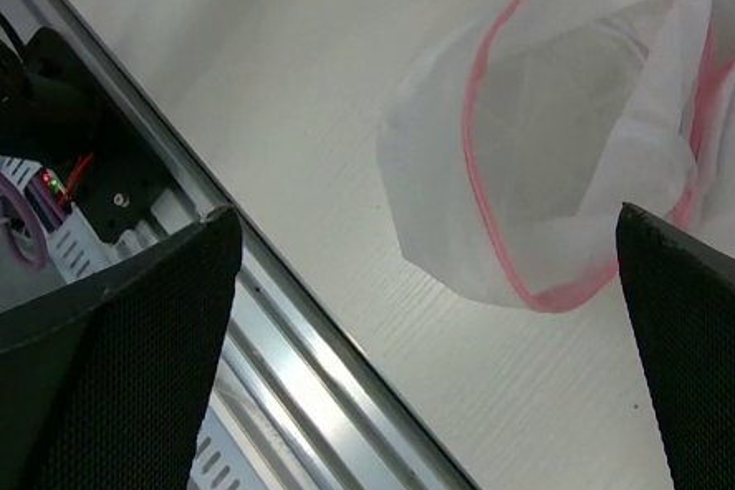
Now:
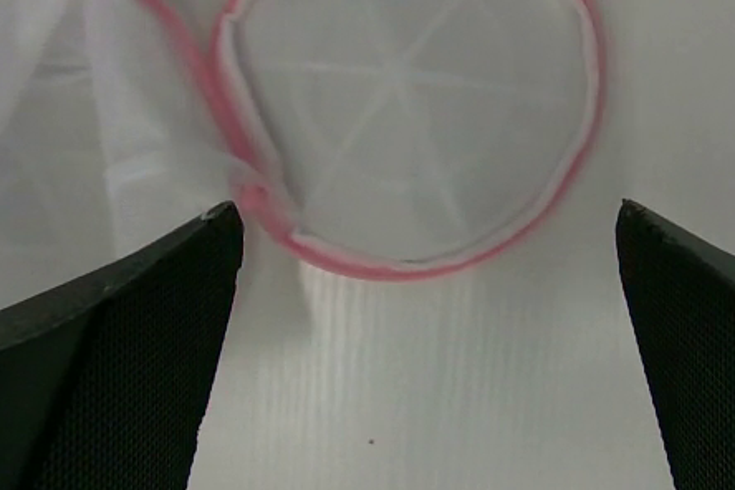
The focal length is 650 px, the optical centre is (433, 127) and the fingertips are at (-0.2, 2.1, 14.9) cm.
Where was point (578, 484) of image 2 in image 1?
out of view
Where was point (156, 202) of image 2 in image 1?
[632, 160]
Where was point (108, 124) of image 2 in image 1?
[640, 89]
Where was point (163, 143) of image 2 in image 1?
[670, 125]
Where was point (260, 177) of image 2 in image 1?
[695, 184]
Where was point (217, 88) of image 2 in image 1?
[704, 105]
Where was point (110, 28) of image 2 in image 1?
[685, 29]
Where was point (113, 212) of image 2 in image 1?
[605, 150]
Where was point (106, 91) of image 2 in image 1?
[654, 66]
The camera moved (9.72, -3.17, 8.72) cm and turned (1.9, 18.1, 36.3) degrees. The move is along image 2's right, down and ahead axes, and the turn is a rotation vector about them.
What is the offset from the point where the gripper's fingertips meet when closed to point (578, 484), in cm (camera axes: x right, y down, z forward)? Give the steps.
In image 1: out of view, so can't triangulate
Estimated depth ≈ 24.9 cm
Right of the camera = (x − centre x) × depth / focal length = (578 − 433) × 24.9 / 650 = 5.6 cm
Down from the camera = (y − centre y) × depth / focal length = (484 − 127) × 24.9 / 650 = 13.7 cm
Offset = (right, down, depth) − fingertips = (5.6, 13.7, 24.9) − (-0.2, 2.1, 14.9) = (5.8, 11.6, 10.0) cm
Between the fingers? no
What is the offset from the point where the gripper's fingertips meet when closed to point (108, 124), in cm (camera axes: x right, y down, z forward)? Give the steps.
In image 1: (640, 89)
Lens distortion: small
Without the rotation = (640, 89) rotated by (-1.9, -18.1, -36.3) degrees = (388, 62)
Disparity in x = 388 − 108 = 280 px
Pixels from centre = 388 − 433 = -45 px
Depth = (focal length × move right − pixels from centre × move ahead) / disparity = (650 × 9.72 − (-45) × 8.72) / 280 = (6318 − (-392.4)) / 280 = 6710.4 / 280 = 24.0 cm
Right of the camera = (x − centre x) × depth / focal length = (108 − 433) × 24.0 / 650 = -12.0 cm
Down from the camera = (y − centre y) × depth / focal length = (124 − 127) × 24.0 / 650 = -0.1 cm
Offset = (right, down, depth) − fingertips = (-12.0, -0.1, 24.0) − (-0.2, 2.1, 14.9) = (-11.8, -2.2, 9.1) cm
Between the fingers? no
